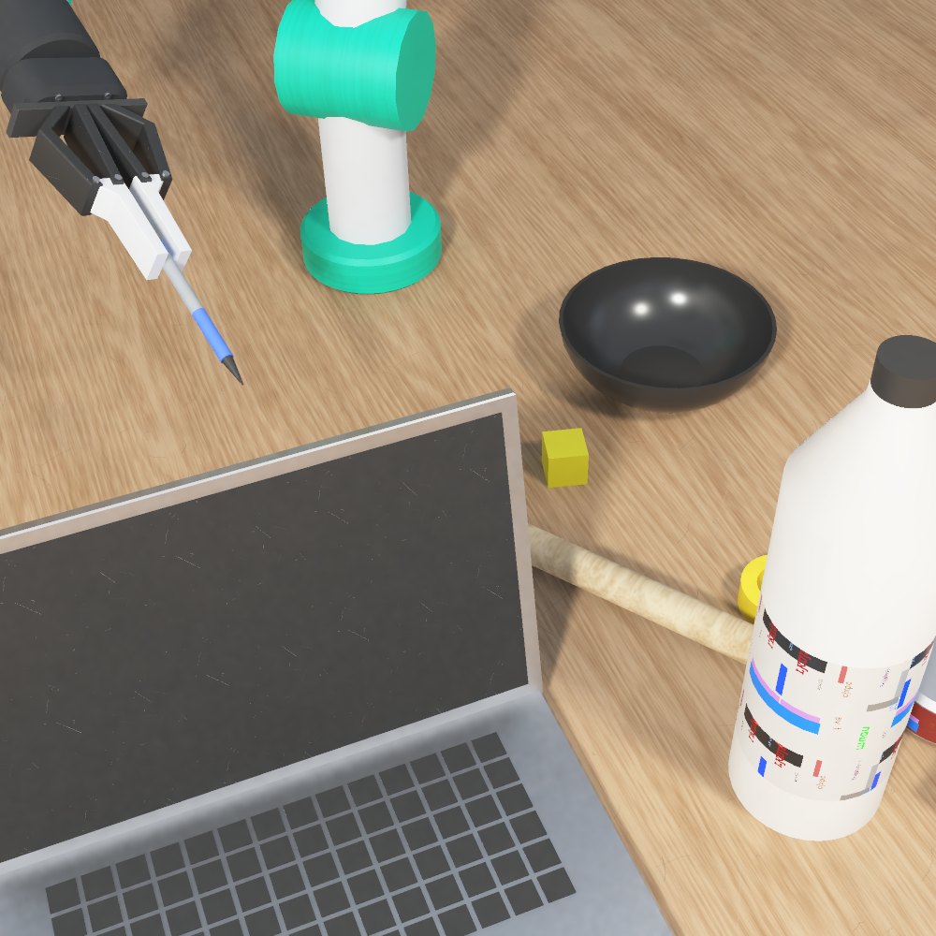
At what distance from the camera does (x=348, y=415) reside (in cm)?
103.3

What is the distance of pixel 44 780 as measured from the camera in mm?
730

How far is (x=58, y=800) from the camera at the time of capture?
0.740m

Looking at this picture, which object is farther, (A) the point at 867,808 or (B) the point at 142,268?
(B) the point at 142,268

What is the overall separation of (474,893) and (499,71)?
0.924m

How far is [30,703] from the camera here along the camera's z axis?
0.703 meters

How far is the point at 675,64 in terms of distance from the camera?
1.412 m

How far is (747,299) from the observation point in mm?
1053

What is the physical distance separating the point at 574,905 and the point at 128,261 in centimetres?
70.2

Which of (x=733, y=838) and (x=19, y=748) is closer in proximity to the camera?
(x=19, y=748)

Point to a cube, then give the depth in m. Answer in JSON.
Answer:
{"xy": [564, 458], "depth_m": 0.955}

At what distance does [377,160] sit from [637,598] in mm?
425

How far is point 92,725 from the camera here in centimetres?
72.4

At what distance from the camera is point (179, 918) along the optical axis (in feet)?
2.389

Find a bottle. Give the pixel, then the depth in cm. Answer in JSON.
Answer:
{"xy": [843, 607], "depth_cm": 63.5}

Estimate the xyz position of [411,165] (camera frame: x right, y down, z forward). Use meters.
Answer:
(-0.053, -0.282, 1.284)

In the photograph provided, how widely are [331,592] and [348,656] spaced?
0.150 ft

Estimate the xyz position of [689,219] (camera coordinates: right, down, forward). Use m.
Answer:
(0.194, -0.218, 1.210)
